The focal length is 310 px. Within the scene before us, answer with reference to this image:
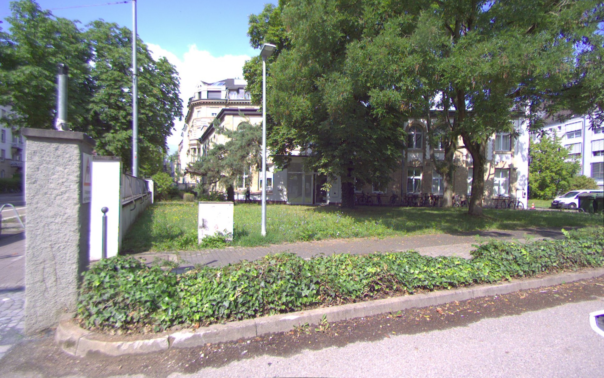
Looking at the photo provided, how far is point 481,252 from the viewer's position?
577cm

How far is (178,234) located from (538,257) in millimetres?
7518

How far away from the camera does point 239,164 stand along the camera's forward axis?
19856mm

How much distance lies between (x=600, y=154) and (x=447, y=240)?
5252 centimetres

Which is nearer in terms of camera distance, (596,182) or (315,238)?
(315,238)

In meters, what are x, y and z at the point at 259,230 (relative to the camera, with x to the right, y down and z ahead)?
(-1.23, 1.03, 8.53)

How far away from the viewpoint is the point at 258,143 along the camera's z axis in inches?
776

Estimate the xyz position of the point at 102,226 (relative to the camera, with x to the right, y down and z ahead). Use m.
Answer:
(-2.17, 0.37, 3.33)

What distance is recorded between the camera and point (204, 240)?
7259 mm

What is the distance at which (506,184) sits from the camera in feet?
86.3

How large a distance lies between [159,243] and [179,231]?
100cm

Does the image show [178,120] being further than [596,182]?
No

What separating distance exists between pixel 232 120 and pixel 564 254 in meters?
25.4

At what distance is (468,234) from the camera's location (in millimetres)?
9409

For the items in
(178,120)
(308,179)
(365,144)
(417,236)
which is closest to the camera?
(417,236)

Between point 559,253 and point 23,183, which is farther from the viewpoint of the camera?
point 23,183

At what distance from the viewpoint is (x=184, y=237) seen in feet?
23.9

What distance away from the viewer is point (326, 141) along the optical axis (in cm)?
1325

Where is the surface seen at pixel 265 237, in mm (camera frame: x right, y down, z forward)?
(-996, 1126, 7871)

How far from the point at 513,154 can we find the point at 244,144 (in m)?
22.2

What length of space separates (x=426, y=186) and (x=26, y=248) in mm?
25713

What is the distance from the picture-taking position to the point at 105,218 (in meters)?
3.34

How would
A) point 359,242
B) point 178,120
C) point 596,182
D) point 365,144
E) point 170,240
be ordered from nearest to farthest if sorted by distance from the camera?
point 170,240 < point 359,242 < point 365,144 < point 178,120 < point 596,182
